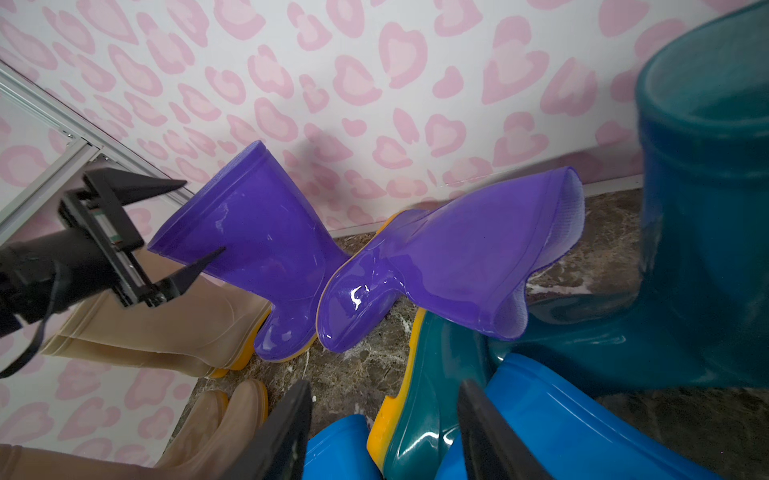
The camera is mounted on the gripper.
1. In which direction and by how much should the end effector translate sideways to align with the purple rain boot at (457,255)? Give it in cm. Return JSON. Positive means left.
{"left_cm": -7.2}
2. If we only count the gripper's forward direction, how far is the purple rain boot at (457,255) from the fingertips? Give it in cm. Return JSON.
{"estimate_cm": 16.4}
